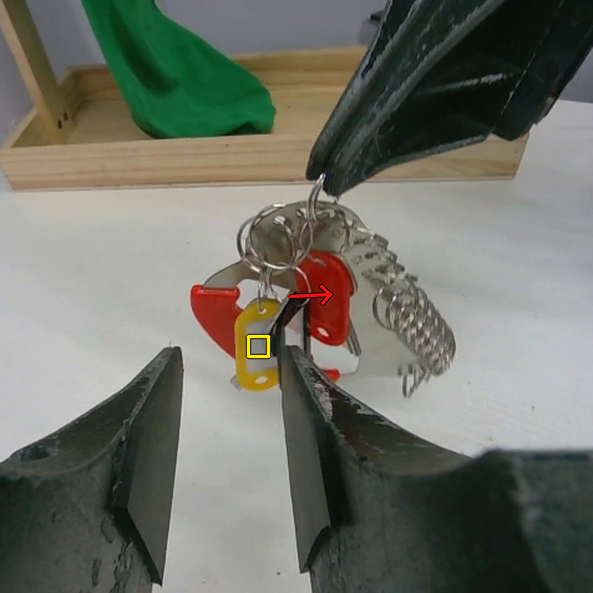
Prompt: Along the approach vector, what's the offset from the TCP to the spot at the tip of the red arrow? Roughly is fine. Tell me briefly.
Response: The spot at the tip of the red arrow is 0.03 meters ahead.

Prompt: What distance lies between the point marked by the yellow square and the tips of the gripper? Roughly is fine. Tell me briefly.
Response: It's 0.03 meters.

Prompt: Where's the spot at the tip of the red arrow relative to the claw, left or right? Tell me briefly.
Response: Right, judging by the image.

